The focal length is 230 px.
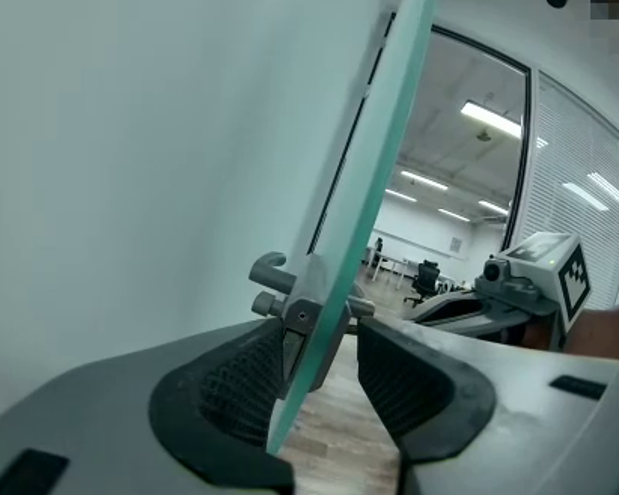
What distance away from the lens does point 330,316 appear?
0.13m

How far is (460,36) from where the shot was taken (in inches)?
26.70

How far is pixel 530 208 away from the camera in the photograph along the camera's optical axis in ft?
2.43

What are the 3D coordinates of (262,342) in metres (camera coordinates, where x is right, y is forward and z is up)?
(-0.019, 0.089, -0.038)

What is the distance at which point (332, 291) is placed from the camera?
12.5 centimetres

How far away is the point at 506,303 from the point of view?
0.552 feet

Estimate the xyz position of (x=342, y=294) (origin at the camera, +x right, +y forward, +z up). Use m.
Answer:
(0.018, 0.124, -0.026)

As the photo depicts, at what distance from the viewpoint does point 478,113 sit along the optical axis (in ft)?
5.22

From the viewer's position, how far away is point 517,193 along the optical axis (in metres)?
0.76

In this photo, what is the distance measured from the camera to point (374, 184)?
118 millimetres

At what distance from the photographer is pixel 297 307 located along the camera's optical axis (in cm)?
13.2

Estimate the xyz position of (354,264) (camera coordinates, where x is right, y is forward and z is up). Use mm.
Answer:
(24, 122, -9)

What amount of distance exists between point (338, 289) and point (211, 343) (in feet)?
0.23

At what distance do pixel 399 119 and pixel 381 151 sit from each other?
0.90 inches

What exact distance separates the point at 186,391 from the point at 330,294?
8.6 cm

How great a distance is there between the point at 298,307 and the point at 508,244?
106.2 centimetres

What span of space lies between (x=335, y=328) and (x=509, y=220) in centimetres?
108.2

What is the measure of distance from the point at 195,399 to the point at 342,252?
93 millimetres
